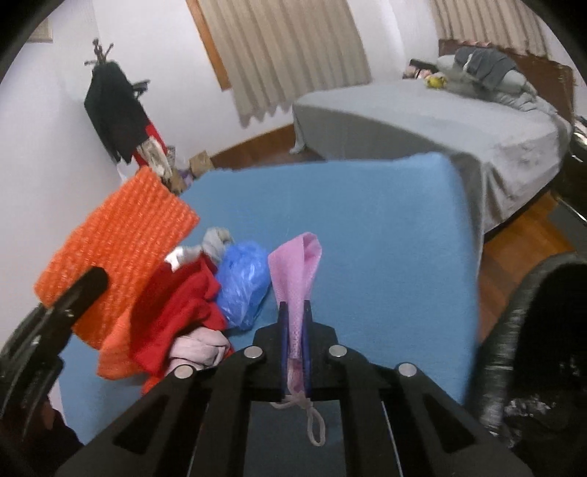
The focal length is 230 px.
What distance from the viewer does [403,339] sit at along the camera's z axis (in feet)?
0.463

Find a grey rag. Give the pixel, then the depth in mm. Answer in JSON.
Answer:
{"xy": [217, 238], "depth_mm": 237}

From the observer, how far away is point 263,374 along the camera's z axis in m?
0.061

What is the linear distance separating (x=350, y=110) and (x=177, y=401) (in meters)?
1.192

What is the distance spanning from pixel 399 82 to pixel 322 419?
7.719 feet

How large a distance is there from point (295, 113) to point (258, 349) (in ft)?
6.572

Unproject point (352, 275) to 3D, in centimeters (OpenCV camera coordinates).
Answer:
(5.2, 2.2, 19.8)

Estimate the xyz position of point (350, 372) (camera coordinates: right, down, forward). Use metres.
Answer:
(0.017, 0.037, 0.060)

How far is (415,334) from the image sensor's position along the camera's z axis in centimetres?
14.0

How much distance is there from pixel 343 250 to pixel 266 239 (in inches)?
3.82

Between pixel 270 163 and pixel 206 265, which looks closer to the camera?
pixel 206 265

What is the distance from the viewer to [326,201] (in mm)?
290

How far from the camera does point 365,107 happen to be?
0.870 meters

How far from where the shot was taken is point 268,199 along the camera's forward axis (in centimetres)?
34.0

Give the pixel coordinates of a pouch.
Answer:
[297,279]

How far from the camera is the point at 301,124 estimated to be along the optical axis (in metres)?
1.693

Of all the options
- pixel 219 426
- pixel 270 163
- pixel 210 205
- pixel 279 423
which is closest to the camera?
pixel 219 426

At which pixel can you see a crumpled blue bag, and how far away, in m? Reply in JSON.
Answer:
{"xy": [242, 282], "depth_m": 0.179}

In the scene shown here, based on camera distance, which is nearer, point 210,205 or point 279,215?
point 279,215

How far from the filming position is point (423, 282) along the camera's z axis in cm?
16.7

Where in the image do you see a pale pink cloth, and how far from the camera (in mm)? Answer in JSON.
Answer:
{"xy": [198, 348], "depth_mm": 142}

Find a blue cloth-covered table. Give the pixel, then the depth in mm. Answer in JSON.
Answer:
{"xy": [367, 227], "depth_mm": 235}
